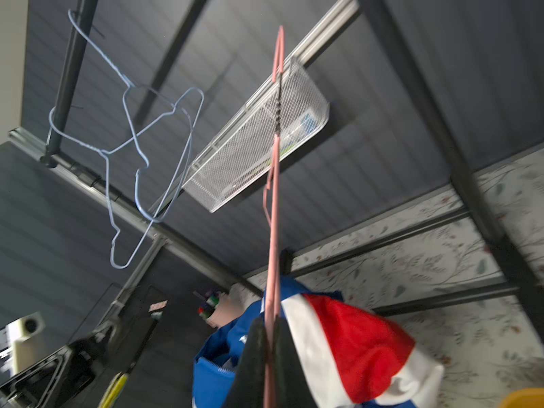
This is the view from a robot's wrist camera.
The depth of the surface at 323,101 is 0.451m.
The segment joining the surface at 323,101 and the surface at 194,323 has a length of 0.894m.
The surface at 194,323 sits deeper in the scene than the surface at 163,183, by 0.137m.
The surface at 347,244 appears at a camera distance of 0.690m.
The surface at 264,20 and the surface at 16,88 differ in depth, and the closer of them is the surface at 264,20.
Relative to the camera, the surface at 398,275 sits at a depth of 0.519m.
